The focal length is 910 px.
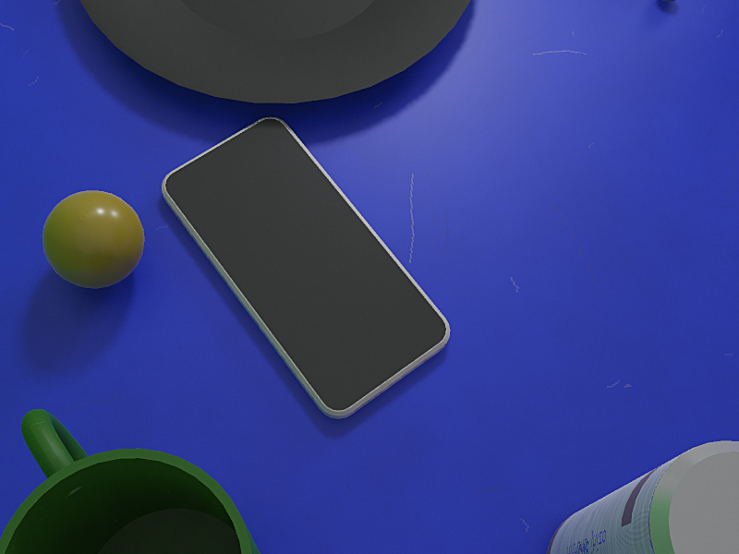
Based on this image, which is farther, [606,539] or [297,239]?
[297,239]

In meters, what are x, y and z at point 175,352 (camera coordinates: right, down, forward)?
(-0.086, 0.033, 0.403)

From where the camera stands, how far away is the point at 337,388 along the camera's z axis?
0.392 m

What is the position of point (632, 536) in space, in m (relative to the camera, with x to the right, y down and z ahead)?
(0.078, 0.077, 0.270)

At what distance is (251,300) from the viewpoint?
40.5cm

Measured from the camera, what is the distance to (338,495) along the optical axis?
0.383 meters

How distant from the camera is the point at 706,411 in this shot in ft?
1.332

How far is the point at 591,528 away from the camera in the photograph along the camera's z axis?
315mm

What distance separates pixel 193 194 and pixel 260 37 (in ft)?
0.319

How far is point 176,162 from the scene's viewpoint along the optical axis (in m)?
0.439

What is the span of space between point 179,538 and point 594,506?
0.165 m

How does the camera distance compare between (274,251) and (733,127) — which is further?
(733,127)

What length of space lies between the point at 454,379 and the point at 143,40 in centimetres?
22.4

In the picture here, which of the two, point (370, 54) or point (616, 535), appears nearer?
point (616, 535)

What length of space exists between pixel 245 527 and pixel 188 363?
140 mm

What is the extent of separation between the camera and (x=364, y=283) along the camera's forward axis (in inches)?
16.21

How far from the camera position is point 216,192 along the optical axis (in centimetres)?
42.5
